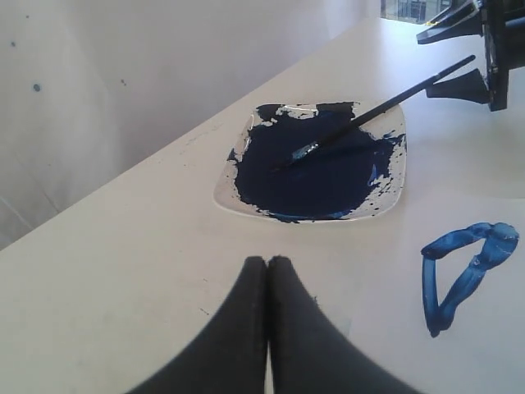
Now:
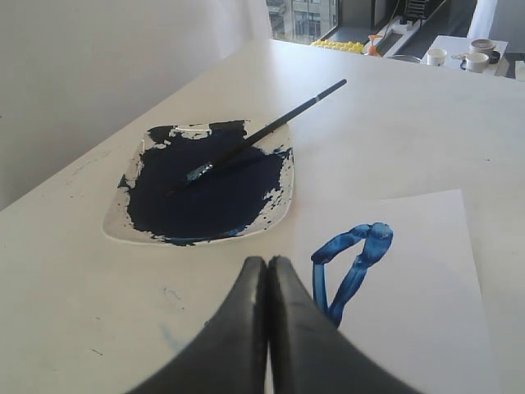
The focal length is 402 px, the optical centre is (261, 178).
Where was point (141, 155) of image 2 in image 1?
[249, 131]
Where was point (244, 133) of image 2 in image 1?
[352, 115]
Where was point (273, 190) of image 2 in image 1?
[381, 176]
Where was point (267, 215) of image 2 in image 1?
[374, 201]
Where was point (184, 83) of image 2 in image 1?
[291, 62]
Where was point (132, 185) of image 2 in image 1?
[240, 159]
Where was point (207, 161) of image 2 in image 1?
[312, 140]
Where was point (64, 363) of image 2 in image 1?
[175, 316]
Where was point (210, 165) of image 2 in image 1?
[316, 144]
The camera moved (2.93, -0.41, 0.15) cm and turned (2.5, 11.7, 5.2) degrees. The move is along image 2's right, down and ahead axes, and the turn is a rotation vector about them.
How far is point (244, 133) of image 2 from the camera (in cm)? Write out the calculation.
In image 1: (352, 115)
Lens distortion: small
Without the rotation = (352, 115) rotated by (-2.5, -11.7, -5.2) degrees = (263, 130)
Shift in x = 263 − 244 = 19 px
Pixels from centre = 263 − 261 = 2 px
Depth = (focal length × move right − pixels from centre × move ahead) ÷ shift = (402 × 2.93 − 2 × 0.15) ÷ 19 = (1177.86 − 0.3) ÷ 19 = 1177.56 ÷ 19 = 62.0 cm
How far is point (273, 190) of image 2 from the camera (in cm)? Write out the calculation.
In image 1: (381, 176)
Lens distortion: small
Without the rotation = (381, 176) rotated by (-2.5, -11.7, -5.2) degrees = (296, 187)
Shift in x = 296 − 273 = 23 px
Pixels from centre = 296 − 261 = 35 px
Depth = (focal length × move right − pixels from centre × move ahead) ÷ shift = (402 × 2.93 − 35 × 0.15) ÷ 23 = (1177.86 − 5.25) ÷ 23 = 1172.61 ÷ 23 = 51.0 cm
